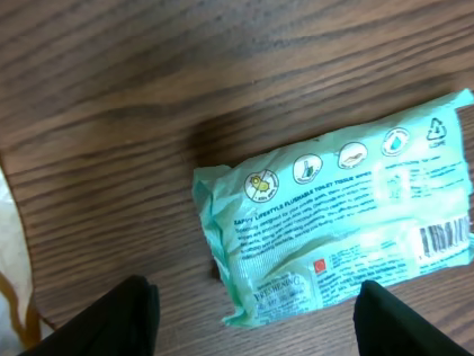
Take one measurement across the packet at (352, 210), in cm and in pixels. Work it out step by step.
Physical size ≈ 11.2 cm
Opposite edges: (212, 252), (469, 176)
Size in pixels = √((469 − 212)² + (252 − 176)²) = 268 px
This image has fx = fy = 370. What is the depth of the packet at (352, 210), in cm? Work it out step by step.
Distance from the camera = focal length × physical size / size in pixels = 370 × 11.2 / 268 = 15.5 cm
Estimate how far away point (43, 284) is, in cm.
16.9
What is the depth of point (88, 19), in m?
0.141
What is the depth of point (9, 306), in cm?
15.5
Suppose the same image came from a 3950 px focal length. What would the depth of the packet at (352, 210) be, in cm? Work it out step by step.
Distance from the camera = focal length × physical size / size in pixels = 3950 × 11.2 / 268 = 165.1 cm
